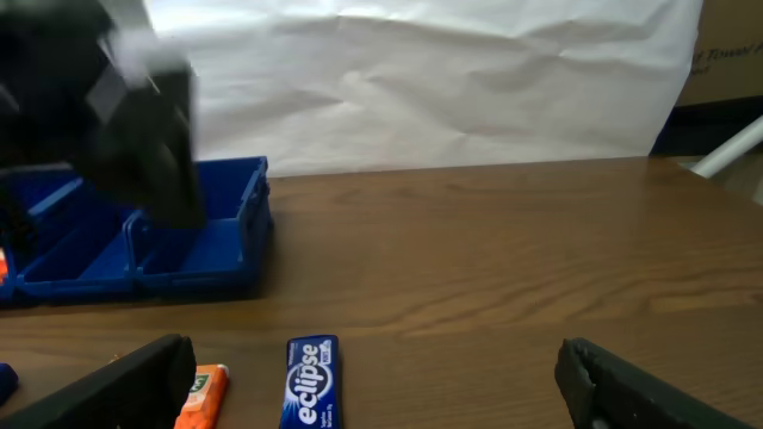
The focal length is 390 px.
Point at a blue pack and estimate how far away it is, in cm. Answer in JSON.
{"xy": [311, 399], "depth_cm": 24.9}
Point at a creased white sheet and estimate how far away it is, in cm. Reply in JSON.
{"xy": [353, 85], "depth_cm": 55.1}
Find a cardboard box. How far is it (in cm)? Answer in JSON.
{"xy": [727, 67], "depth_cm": 63.4}
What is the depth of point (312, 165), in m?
0.61
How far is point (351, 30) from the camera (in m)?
0.51
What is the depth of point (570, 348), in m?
0.09
